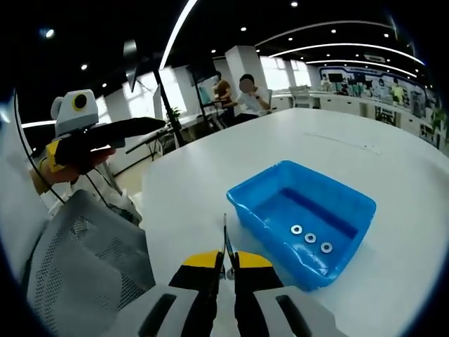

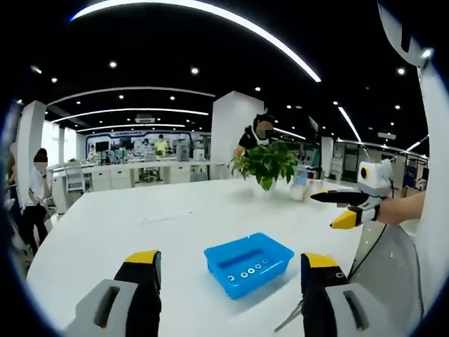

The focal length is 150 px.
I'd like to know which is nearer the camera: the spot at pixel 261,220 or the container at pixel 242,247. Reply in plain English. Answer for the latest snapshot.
The nearer one is the container at pixel 242,247.
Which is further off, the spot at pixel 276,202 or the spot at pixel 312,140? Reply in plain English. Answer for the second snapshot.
The spot at pixel 312,140 is more distant.
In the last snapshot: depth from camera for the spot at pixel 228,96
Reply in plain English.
Maybe 3.15 meters.
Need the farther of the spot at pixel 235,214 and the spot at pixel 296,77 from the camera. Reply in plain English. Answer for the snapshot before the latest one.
The spot at pixel 296,77 sits farther back.
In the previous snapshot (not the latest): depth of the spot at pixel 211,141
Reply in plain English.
Its depth is about 0.66 meters.
